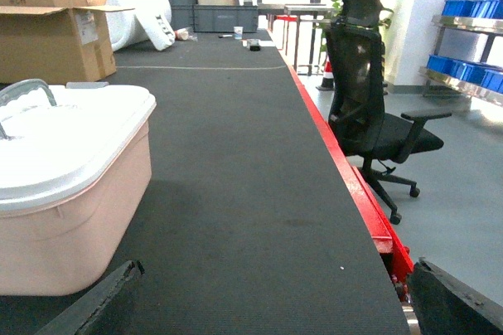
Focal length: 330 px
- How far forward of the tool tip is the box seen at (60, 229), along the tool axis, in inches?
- About 6.3 inches, forward only.
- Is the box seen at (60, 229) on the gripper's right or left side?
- Left!
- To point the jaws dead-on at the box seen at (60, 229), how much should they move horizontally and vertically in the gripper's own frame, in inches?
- Go 6.8 inches left and 4.0 inches down.
